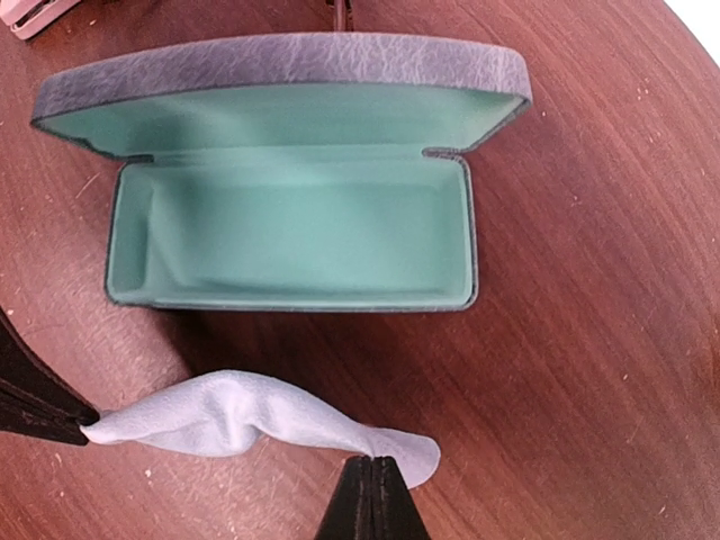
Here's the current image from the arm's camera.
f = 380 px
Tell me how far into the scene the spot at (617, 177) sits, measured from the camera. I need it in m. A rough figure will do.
0.18

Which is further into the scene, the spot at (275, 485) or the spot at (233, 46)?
spot at (275, 485)

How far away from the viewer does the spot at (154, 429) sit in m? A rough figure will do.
0.10

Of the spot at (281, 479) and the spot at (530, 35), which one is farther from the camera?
spot at (530, 35)

